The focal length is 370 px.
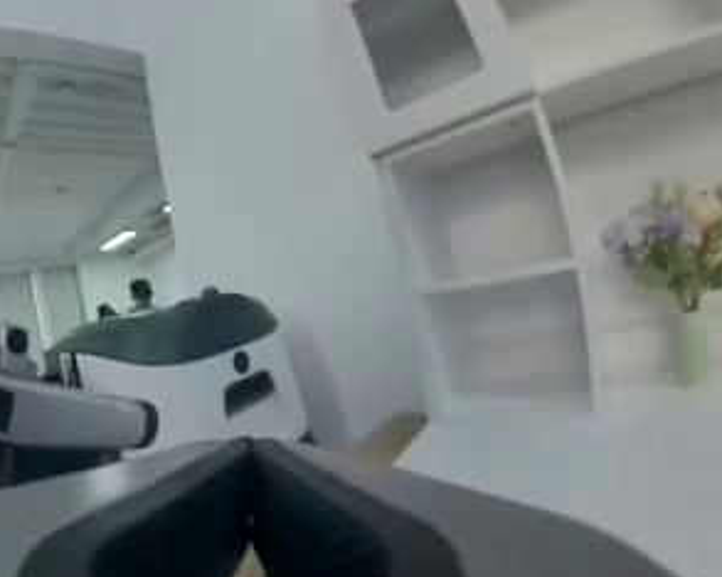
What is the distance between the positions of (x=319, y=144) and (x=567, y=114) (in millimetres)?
654

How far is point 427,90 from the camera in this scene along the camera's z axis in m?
0.593

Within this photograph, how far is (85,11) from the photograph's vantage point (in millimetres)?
1147

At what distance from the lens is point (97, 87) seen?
1.759m

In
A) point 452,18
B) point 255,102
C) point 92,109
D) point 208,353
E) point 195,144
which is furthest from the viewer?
point 92,109

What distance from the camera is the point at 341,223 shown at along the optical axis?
3.458ft

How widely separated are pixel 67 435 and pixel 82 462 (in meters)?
0.035

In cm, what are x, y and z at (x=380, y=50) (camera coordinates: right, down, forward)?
(5.5, -43.3, 61.6)

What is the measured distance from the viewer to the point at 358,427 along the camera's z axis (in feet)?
3.725

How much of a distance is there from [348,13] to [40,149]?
9.637 feet

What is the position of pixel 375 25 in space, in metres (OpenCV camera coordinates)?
(0.051, -0.485, 0.609)

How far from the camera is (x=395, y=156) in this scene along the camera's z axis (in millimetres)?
661

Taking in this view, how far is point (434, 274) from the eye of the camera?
0.764m

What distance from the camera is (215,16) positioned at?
3.753ft

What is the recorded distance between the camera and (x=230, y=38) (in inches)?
44.41

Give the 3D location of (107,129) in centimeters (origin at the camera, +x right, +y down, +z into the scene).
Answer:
(-192.1, -124.4, 225.4)

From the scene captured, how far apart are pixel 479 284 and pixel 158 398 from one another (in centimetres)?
64.4

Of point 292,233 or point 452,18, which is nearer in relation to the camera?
point 452,18

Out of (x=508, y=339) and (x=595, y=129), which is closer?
(x=595, y=129)

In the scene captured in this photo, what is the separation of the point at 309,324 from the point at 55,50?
169.9 centimetres

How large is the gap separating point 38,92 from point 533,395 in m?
2.809

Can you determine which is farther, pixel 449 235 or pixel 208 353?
pixel 449 235

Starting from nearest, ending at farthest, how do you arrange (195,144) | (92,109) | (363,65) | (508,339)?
(363,65) → (508,339) → (195,144) → (92,109)
